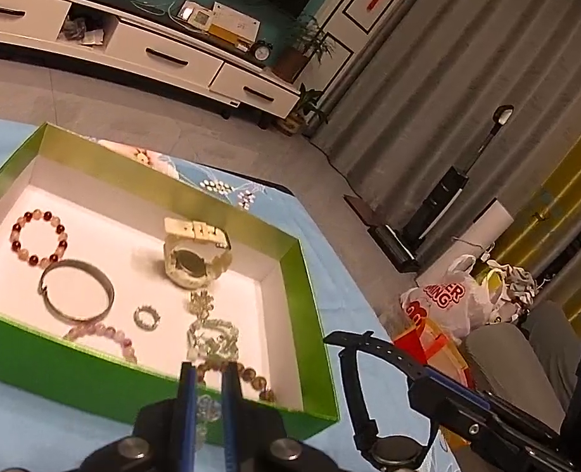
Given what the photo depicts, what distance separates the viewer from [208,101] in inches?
80.38

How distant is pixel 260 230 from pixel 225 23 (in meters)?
1.996

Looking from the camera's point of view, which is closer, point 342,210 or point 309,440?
point 309,440

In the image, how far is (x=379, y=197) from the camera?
8.401 feet

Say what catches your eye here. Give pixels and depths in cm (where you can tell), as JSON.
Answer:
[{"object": "pale watch", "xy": [194, 254], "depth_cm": 33.6}, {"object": "black watch", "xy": [372, 411]}, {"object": "metal bangle", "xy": [78, 292]}, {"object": "red bag", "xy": [448, 303], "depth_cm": 116.6}, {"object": "small ring", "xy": [145, 317]}, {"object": "green box", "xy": [55, 344], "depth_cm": 15.8}]

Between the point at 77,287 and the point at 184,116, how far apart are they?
1745mm

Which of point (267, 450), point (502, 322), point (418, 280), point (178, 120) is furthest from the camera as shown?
point (418, 280)

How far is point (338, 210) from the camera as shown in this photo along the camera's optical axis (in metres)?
2.183

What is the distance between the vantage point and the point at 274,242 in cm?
39.6

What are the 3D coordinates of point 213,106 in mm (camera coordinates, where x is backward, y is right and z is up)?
(-2091, -410, 741)

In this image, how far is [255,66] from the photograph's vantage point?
6.489ft

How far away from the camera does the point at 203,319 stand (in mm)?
334

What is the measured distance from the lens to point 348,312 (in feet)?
1.693

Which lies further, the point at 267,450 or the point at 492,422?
the point at 492,422

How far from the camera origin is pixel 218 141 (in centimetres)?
185.7

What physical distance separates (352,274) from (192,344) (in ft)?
4.784

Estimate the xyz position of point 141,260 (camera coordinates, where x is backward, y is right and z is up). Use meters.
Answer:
(-0.335, -0.135, -0.021)

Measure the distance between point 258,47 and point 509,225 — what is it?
1.739 meters
